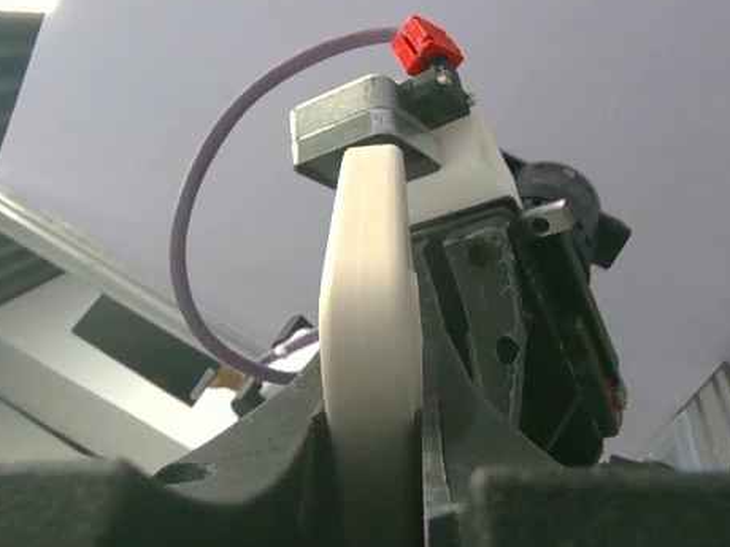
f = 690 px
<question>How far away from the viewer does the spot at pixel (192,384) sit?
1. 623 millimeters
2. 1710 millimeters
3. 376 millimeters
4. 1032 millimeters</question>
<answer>4.</answer>
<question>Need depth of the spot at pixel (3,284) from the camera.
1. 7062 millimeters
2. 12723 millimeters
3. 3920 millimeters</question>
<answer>3.</answer>
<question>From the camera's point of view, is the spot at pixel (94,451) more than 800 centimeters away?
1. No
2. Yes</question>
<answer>1.</answer>
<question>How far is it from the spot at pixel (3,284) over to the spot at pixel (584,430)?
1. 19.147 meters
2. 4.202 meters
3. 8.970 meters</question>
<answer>2.</answer>
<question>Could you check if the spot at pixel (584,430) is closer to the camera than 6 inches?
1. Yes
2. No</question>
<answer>2.</answer>
